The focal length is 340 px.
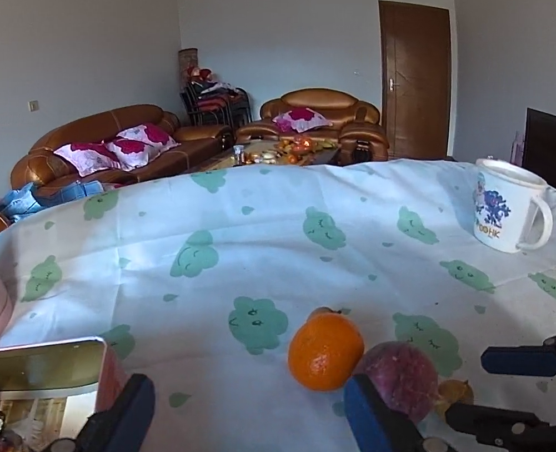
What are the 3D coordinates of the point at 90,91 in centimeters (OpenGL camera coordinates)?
(-172.8, 138.7, -274.5)

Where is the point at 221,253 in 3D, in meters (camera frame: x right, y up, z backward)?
(-0.056, -0.027, -0.337)

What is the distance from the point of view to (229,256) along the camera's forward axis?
334 millimetres

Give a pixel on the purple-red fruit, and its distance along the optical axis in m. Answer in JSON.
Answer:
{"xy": [402, 379], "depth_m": 0.145}

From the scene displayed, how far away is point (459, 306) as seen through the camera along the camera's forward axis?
0.258 m

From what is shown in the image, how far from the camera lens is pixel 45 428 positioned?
0.147 metres

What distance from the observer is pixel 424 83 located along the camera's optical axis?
3728mm

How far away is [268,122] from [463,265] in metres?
3.459

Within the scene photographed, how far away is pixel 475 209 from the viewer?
38.9cm

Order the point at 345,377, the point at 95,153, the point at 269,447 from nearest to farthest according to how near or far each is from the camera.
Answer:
the point at 269,447 → the point at 345,377 → the point at 95,153

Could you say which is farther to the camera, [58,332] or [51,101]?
[51,101]

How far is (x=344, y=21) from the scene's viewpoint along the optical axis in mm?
3610

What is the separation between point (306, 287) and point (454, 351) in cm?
13.4

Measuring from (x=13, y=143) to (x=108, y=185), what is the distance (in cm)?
139.5

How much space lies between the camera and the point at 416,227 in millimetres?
406

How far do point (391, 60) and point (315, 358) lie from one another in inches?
172.24

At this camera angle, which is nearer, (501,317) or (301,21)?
(501,317)

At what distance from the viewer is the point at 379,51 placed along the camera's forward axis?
367.8cm
